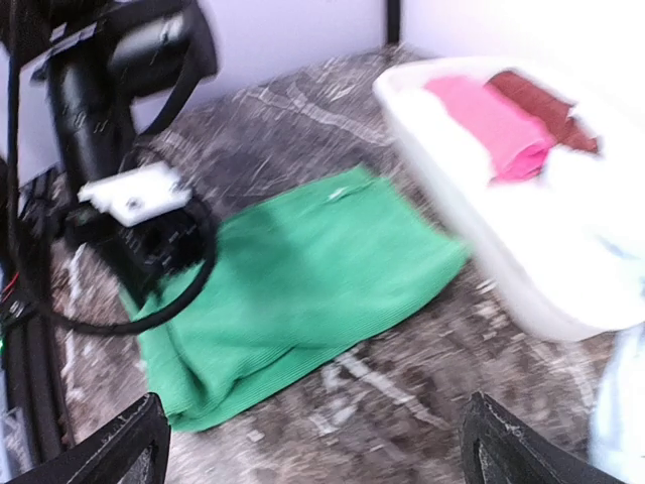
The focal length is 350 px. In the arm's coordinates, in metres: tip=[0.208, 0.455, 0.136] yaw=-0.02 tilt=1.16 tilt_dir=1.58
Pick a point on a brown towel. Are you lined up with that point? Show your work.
Brown towel: pixel (529, 96)
Going straight down, the gripper lands at: (329, 456)
Offset right in the image ≈ 0.255 m
Offset up in the image ≈ 0.328 m
Image right, in the arm's axes = (cos(yaw), sin(yaw)) = (cos(-0.02), sin(-0.02)) = (1.000, -0.020)
Image up, in the arm's axes = (-sin(yaw), cos(yaw)) = (0.020, 1.000)
Move = offset right * image right + offset up * image up = 0.255 * (1.000, -0.020) + 0.328 * (0.020, 1.000) = (0.262, 0.323) m
New position = tip + move = (0.208, 0.455) + (0.262, 0.323) = (0.470, 0.778) m
Length of the move = sqrt(0.262^2 + 0.323^2) = 0.416 m
Lined up (within 0.02 m)? 0.416 >= 0.02, so no
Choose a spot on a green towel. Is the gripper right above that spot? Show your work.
Green towel: pixel (333, 261)
Going straight down, the gripper lands at: (329, 456)
Offset right in the image ≈ 0.007 m
Offset up in the image ≈ 0.145 m
Image right, in the arm's axes = (cos(yaw), sin(yaw)) = (cos(-0.02), sin(-0.02)) = (1.000, -0.020)
Image up, in the arm's axes = (-sin(yaw), cos(yaw)) = (0.020, 1.000)
Move = offset right * image right + offset up * image up = 0.007 * (1.000, -0.020) + 0.145 * (0.020, 1.000) = (0.010, 0.145) m
New position = tip + move = (0.208, 0.455) + (0.010, 0.145) = (0.218, 0.600) m
Length of the move = sqrt(0.010^2 + 0.145^2) = 0.145 m
Lined up (within 0.02 m)? 0.145 >= 0.02, so no
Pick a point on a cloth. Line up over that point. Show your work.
Cloth: pixel (518, 141)
Going straight down, the gripper lands at: (329, 456)
Offset right in the image ≈ 0.191 m
Offset up in the image ≈ 0.235 m
Image right, in the arm's axes = (cos(yaw), sin(yaw)) = (cos(-0.02), sin(-0.02)) = (1.000, -0.020)
Image up, in the arm's axes = (-sin(yaw), cos(yaw)) = (0.020, 1.000)
Move = offset right * image right + offset up * image up = 0.191 * (1.000, -0.020) + 0.235 * (0.020, 1.000) = (0.196, 0.231) m
New position = tip + move = (0.208, 0.455) + (0.196, 0.231) = (0.404, 0.686) m
Length of the move = sqrt(0.196^2 + 0.231^2) = 0.303 m
Lined up already (within 0.02 m)? 0.303 >= 0.02, so no
